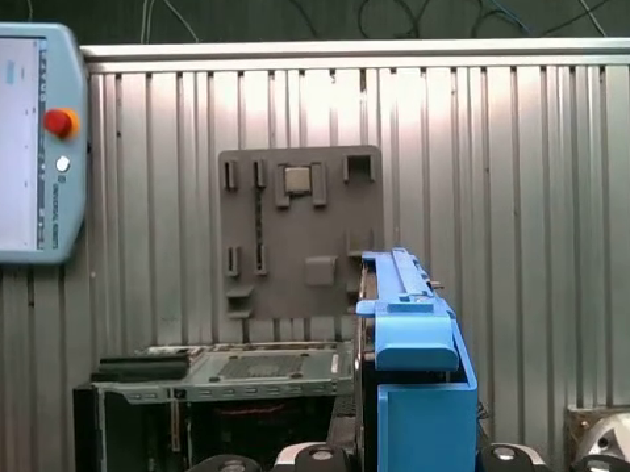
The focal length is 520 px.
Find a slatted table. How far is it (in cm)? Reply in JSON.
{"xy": [545, 200], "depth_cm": 69.0}
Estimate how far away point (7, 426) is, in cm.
67.1
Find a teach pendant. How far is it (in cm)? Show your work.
Location: (3, 149)
Edge pixels: (20, 23), (20, 263)
Span in pixels = 263 - 23 = 240 px
Physical span ~ 29.7 cm
Distance from the camera = focal length * physical span / span in pixels = 520 * 29.7 / 240 = 64.3 cm
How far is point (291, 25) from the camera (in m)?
1.529
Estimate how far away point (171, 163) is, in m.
0.678
